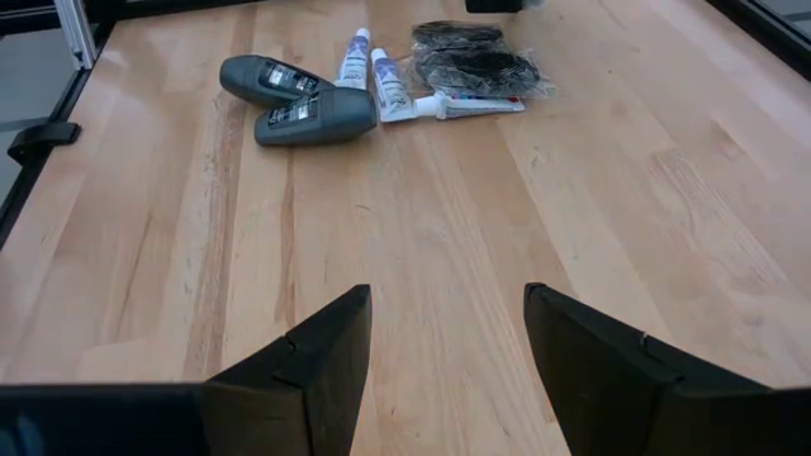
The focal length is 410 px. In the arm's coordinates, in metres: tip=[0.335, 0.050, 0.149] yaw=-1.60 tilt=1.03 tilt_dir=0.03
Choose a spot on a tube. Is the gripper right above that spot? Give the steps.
Tube: at (395, 108)
Where the gripper would land: (454, 434)
Gap right in the image ≈ -0.035 m
Gap up in the image ≈ 0.270 m
Image right, in the arm's axes = (cos(yaw), sin(yaw)) = (cos(-1.60), sin(-1.60)) = (-0.029, -1.000)
Image up, in the arm's axes = (-sin(yaw), cos(yaw)) = (1.000, -0.029)
Move = gap right × image right + gap up × image up = -0.035 × (-0.029, -1.000) + 0.270 × (1.000, -0.029) = (0.271, 0.027) m
Target = tip + move = (0.335, 0.050) + (0.271, 0.027) = (0.606, 0.077) m
Distance to move = √(0.271² + 0.027²) = 0.272 m
Lined up (within 0.02 m)? 0.272 ≥ 0.02, so no
